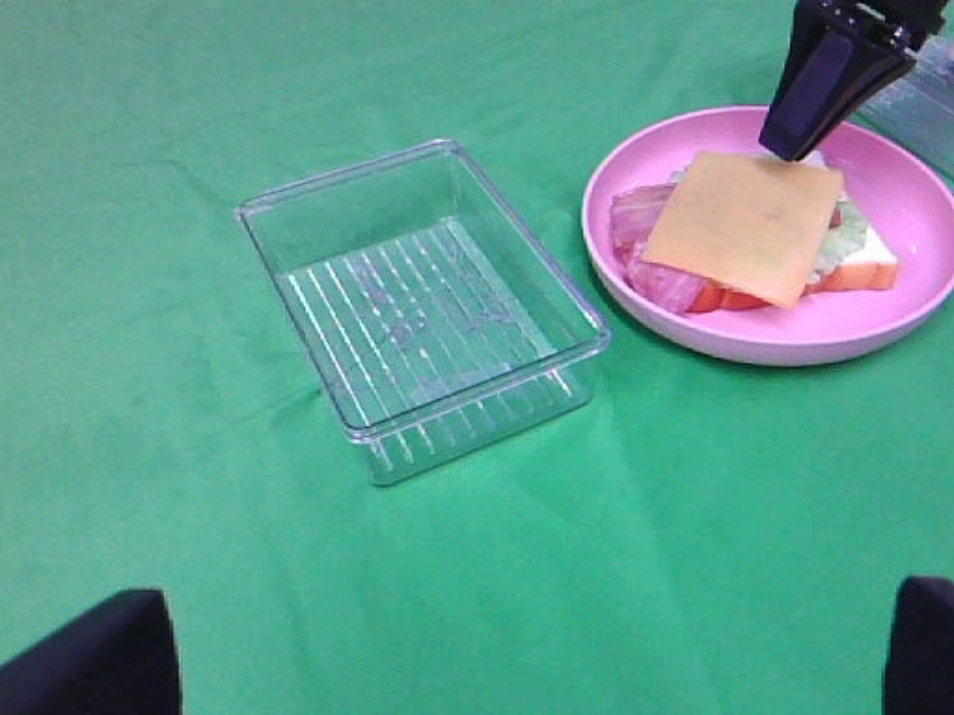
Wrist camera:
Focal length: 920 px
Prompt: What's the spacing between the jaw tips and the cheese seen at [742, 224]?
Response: I'd put it at 16.8 in.

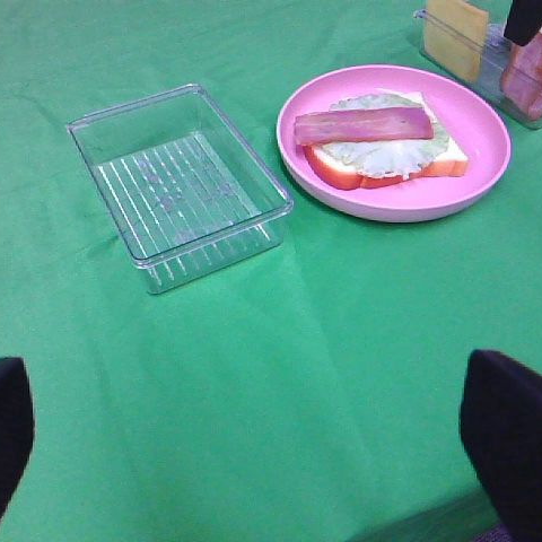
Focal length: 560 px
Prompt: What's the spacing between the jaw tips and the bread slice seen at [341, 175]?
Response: I'd put it at 15.6 in.

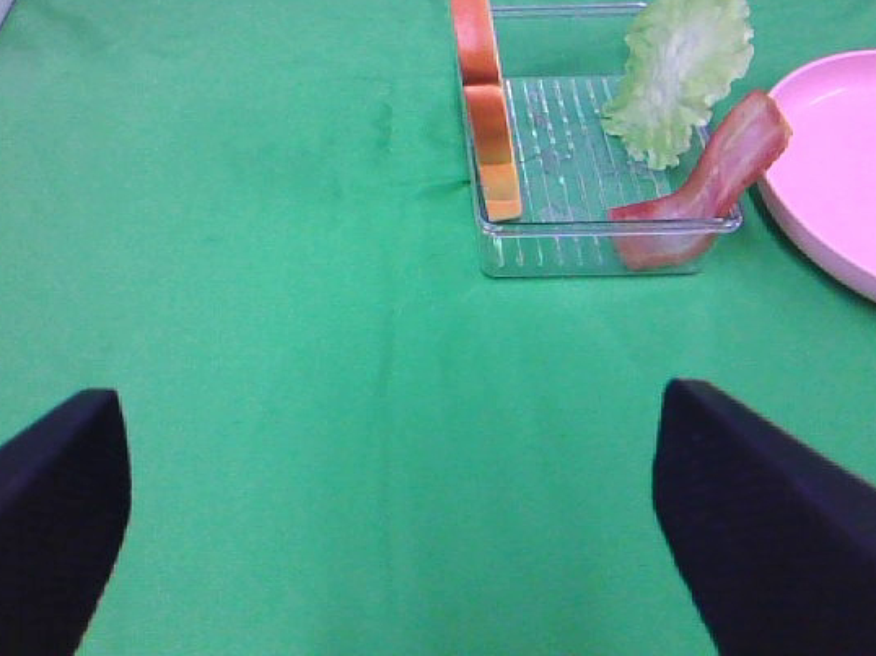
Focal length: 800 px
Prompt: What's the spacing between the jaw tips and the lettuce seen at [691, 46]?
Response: I'd put it at 16.3 in.

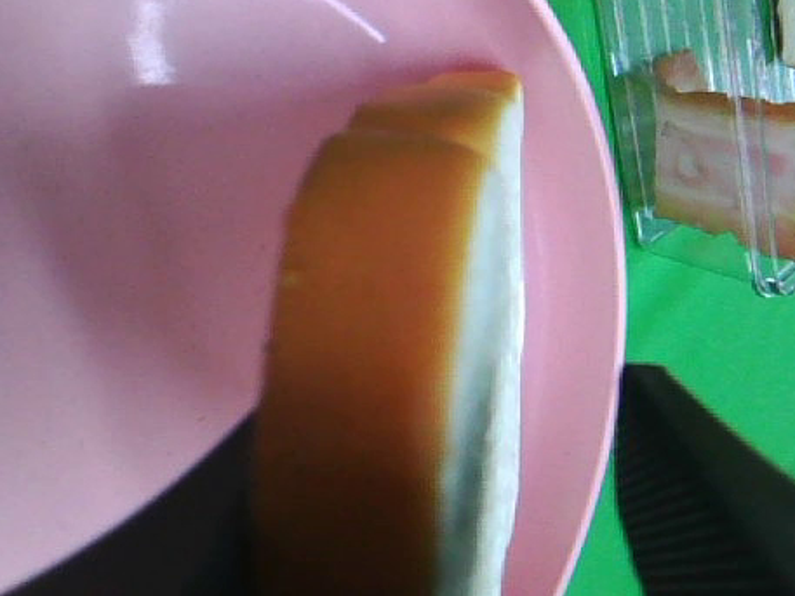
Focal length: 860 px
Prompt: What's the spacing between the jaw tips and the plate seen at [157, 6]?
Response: I'd put it at 3.5 in.

